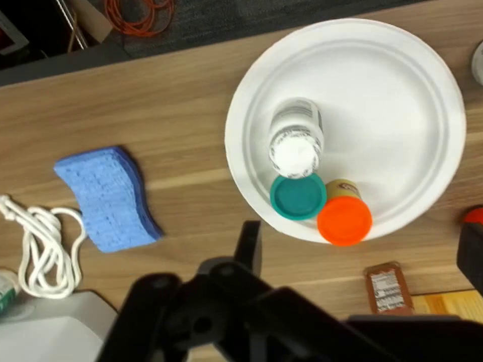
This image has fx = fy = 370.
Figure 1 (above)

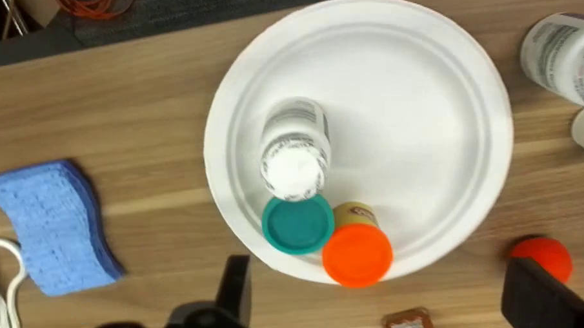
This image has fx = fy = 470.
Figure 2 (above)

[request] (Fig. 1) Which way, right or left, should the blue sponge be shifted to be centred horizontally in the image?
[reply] right
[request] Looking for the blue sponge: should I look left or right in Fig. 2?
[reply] left
